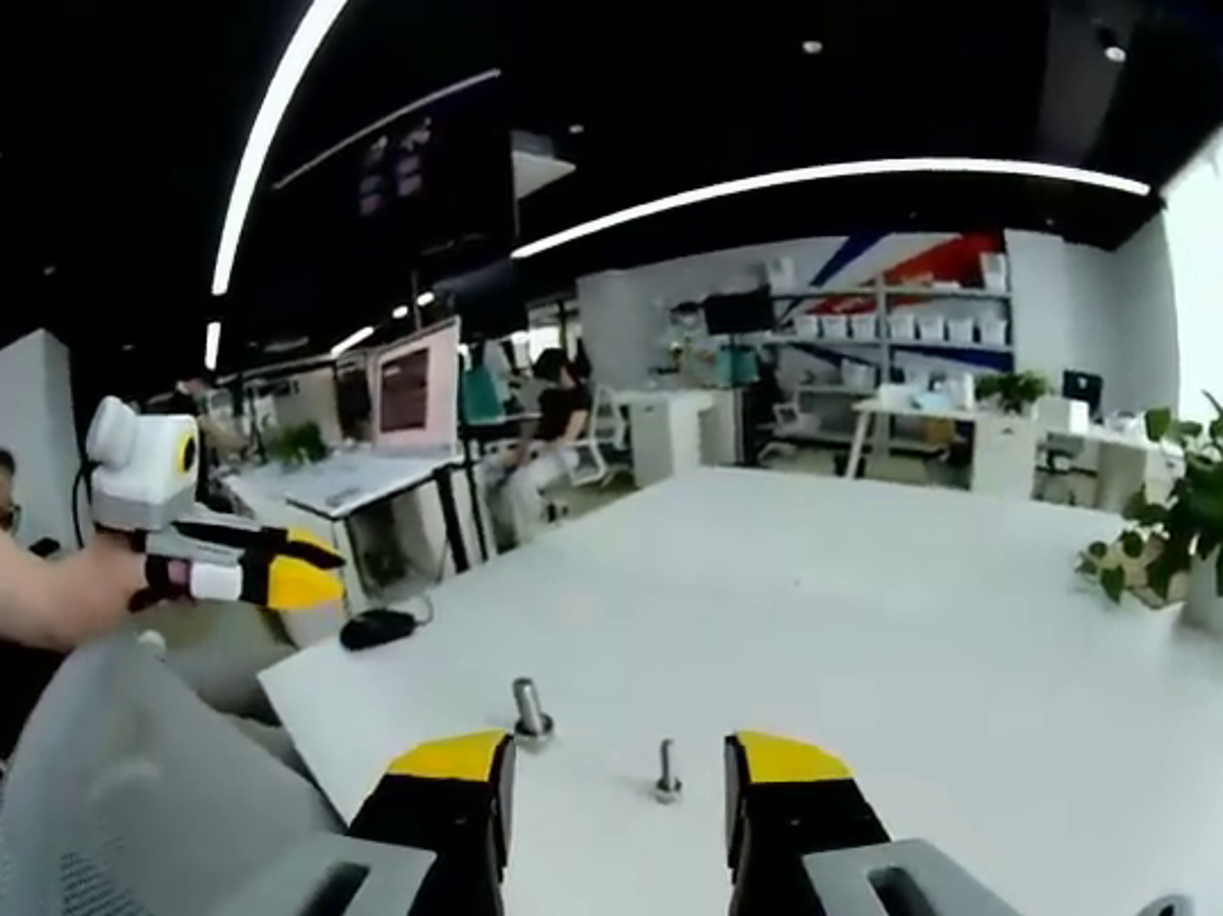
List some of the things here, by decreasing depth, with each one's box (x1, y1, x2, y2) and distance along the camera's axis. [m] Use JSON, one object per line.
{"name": "white office chair", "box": [564, 386, 632, 486], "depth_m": 4.109}
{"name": "computer monitor", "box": [702, 289, 775, 334], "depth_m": 3.943}
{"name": "white cabinet", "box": [630, 393, 709, 489], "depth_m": 3.801}
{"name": "white desk", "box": [614, 389, 739, 489], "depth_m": 3.786}
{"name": "green potted plant", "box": [266, 423, 327, 466], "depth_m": 2.651}
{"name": "white desk", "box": [225, 450, 491, 646], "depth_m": 2.166}
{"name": "white cabinet", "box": [971, 416, 1039, 500], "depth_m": 2.088}
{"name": "computer monitor", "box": [371, 318, 461, 450], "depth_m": 0.868}
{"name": "black computer mouse", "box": [341, 609, 418, 650], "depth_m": 0.572}
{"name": "metal bolt", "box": [511, 677, 555, 748], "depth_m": 0.384}

